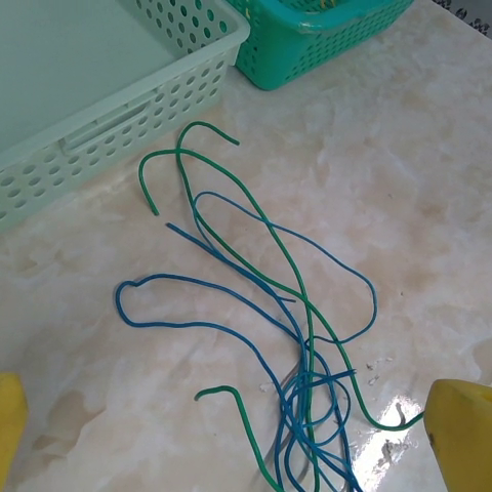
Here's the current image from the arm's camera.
[request] How far across, left or right, is the pale green basket seen at <30, 94> from the jaws?
[reply] left: 16.5 cm
[request] In the tool frame, what's the up-or-down component of the offset to the teal basket seen at <296, 35> from the tool axis?
[reply] up: 8.4 cm
[request] How far sideways must you move the gripper to be aligned with the teal basket seen at <296, 35>?
[reply] right: 5.2 cm
[request] Compute the distance along the gripper's forward axis from the finger tips to the pale green basket seen at <30, 94>.
[reply] 28.8 cm
[request] How deep is the teal basket seen at <296, 35> relative to the fingertips, in the gripper's pointing direction?
[reply] 26.6 cm
